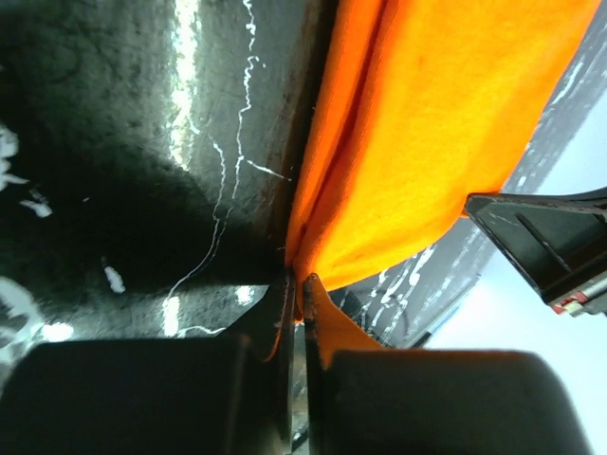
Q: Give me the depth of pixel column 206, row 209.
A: 9.9 centimeters
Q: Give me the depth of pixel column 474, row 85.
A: 15.8 centimeters
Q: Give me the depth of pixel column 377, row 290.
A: 26.4 centimeters
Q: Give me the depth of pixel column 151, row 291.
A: 10.2 centimeters
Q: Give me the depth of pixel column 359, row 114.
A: 11.5 centimeters
